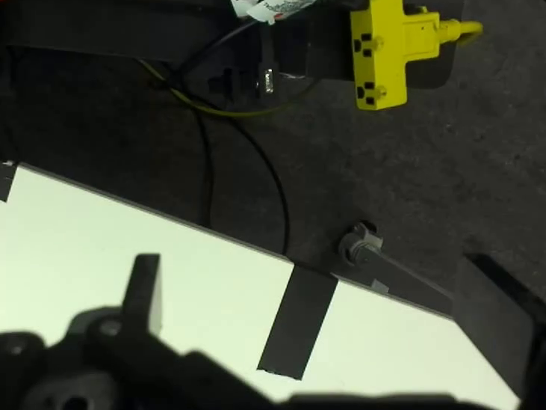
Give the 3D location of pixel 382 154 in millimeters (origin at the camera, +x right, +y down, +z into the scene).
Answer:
(267, -126, 1419)

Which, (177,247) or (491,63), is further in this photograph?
(491,63)

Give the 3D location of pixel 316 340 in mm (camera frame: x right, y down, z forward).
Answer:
(42, 137, 566)

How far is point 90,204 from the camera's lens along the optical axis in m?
0.477

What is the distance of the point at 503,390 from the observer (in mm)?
646

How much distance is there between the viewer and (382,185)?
1.434 m

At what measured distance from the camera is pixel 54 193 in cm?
46.5

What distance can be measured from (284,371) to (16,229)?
0.297 m

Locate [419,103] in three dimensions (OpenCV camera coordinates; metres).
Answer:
(0.357, -0.251, 1.420)

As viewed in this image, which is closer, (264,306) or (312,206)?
(264,306)

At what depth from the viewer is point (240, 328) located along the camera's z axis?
0.541 meters

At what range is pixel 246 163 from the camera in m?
1.331

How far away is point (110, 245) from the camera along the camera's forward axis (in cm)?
48.9

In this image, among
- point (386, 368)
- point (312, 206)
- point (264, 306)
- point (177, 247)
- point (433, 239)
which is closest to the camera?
point (177, 247)

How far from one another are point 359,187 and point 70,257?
102.3 cm

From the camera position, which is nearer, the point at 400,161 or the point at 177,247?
the point at 177,247

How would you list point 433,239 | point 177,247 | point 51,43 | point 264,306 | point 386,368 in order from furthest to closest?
point 433,239
point 386,368
point 264,306
point 177,247
point 51,43

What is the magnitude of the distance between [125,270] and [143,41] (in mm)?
206

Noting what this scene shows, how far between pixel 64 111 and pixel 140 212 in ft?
2.656

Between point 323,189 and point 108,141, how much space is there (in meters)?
0.538

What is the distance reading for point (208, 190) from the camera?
1.319 metres

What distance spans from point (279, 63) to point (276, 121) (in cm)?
84.6

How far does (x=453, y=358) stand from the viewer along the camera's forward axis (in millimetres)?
616
